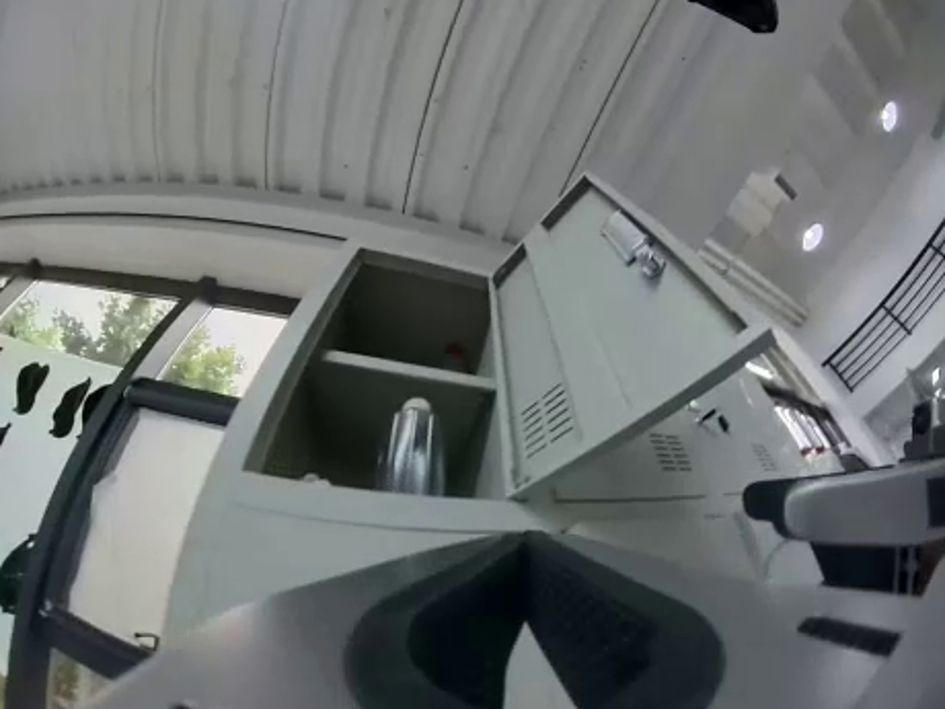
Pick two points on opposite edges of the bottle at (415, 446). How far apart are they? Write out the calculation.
True span ≈ 6.7 cm
Opposite edges: (387, 446), (442, 446)
Apparent span = 442 - 387 = 55 px
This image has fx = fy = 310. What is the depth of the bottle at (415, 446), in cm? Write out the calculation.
Distance from the camera = focal length * true span / apparent span = 310 * 6.7 / 55 = 37.8 cm
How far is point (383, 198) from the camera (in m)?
1.305
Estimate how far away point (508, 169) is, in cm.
129.2
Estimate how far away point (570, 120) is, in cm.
113.9
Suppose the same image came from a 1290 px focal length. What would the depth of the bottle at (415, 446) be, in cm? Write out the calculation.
Distance from the camera = focal length * true span / apparent span = 1290 * 6.7 / 55 = 157.1 cm
